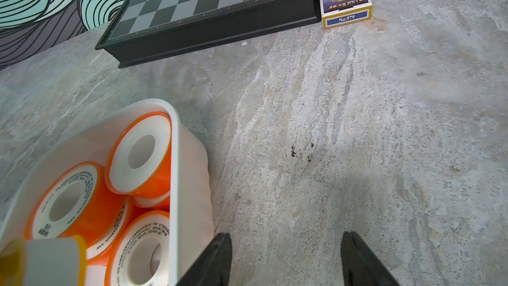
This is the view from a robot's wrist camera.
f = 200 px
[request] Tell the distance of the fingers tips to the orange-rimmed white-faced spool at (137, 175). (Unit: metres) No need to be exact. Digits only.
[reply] 0.14
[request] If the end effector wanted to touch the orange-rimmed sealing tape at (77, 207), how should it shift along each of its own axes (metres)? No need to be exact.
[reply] left 0.17, down 0.04, forward 0.06
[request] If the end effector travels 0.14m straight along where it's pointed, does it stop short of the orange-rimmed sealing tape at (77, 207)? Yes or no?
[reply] no
